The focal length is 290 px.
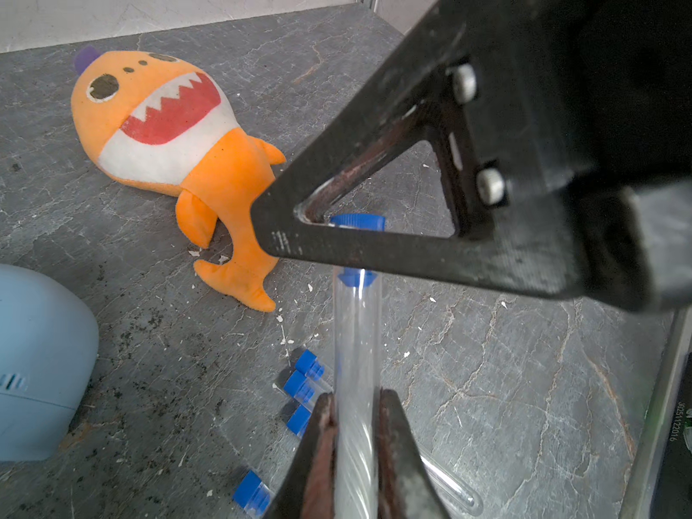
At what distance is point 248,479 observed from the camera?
0.189 meters

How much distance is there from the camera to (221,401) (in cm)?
21.5

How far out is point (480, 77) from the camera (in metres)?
0.058

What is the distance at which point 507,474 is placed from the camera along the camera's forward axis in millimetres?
224

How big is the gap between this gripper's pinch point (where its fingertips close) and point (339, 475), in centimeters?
1.8

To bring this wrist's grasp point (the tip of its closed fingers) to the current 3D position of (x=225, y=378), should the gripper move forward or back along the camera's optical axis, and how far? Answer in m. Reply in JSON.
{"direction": "forward", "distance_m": 0.125}

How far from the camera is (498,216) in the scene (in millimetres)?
59

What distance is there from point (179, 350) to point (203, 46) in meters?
0.397

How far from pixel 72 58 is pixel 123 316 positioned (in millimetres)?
326

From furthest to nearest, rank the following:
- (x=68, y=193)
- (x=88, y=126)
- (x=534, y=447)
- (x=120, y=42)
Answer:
1. (x=120, y=42)
2. (x=68, y=193)
3. (x=534, y=447)
4. (x=88, y=126)

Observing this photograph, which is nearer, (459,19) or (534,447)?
(459,19)

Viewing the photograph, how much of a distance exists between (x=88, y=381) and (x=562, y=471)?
1.174 ft

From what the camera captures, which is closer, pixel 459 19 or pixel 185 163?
pixel 459 19

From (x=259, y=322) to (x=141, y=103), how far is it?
0.583 ft

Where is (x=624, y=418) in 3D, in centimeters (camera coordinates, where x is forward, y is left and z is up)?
(26.2, -25.7, -13.6)

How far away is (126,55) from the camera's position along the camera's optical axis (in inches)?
9.05

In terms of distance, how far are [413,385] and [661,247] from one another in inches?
8.86

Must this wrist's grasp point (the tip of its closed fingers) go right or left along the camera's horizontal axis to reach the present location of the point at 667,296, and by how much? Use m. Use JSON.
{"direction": "right", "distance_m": 0.045}

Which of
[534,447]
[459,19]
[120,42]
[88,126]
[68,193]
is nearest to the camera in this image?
[459,19]

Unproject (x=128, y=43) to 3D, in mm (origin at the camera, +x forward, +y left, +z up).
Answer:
(379, 283, 265)

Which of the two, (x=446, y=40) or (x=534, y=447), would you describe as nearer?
(x=446, y=40)

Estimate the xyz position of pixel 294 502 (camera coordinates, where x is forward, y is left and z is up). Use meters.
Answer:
(0.059, 0.010, -0.044)

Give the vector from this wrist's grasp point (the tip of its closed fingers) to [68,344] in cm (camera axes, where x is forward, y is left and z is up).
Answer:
(6.9, 15.5, 0.4)

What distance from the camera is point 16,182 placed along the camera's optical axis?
263 millimetres

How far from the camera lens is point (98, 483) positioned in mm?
185

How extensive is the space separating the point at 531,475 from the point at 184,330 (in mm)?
290

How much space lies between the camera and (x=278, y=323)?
0.811ft
